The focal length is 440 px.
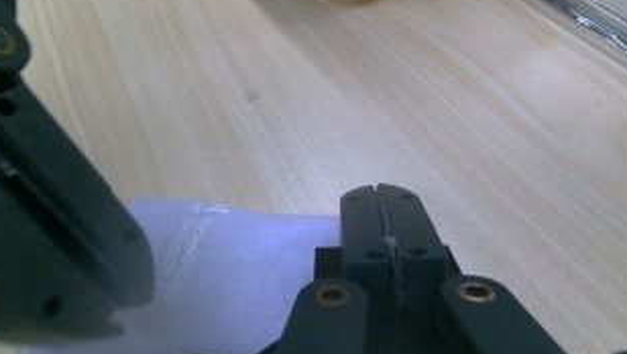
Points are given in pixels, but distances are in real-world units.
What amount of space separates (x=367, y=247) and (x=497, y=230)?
0.071 m

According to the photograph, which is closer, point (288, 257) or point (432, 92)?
point (288, 257)

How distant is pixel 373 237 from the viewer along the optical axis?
7.6 cm

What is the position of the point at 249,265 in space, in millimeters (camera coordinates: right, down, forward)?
(-13, 19, 93)

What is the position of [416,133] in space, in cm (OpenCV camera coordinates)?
(3.6, -1.5, 15.3)

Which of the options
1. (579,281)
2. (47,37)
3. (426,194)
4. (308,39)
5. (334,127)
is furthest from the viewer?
(47,37)

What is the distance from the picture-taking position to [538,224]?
126 mm

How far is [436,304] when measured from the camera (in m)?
0.065

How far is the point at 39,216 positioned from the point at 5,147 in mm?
11

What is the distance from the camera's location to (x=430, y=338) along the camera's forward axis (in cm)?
7.0

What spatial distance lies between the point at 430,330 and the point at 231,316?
0.039 metres

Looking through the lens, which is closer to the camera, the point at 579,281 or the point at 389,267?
the point at 389,267

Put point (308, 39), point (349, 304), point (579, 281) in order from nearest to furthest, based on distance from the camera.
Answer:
1. point (349, 304)
2. point (579, 281)
3. point (308, 39)

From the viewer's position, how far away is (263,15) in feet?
0.676

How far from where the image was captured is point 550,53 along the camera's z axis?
0.166 m

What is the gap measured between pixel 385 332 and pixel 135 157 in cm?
12.7

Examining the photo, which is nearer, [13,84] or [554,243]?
[13,84]

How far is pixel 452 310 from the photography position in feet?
0.198

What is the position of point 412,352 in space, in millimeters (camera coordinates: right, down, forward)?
(16, 29, 70)

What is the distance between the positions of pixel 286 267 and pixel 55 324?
1.66 inches

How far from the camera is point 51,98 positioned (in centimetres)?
19.3

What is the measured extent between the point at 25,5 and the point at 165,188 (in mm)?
160

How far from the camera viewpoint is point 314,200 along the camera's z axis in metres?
0.143
